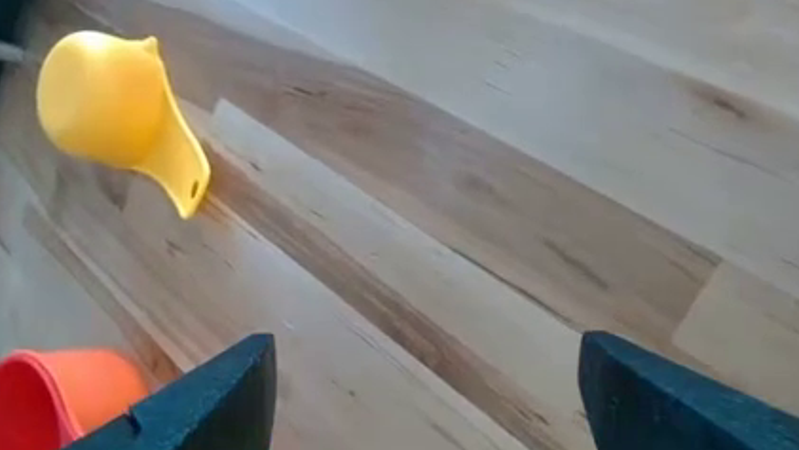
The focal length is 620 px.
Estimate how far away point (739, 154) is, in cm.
18.1
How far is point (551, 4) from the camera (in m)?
0.21
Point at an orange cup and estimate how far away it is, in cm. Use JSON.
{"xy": [67, 390], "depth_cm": 28.5}
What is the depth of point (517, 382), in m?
0.22
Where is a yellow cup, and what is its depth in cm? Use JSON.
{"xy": [112, 120], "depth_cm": 31.4}
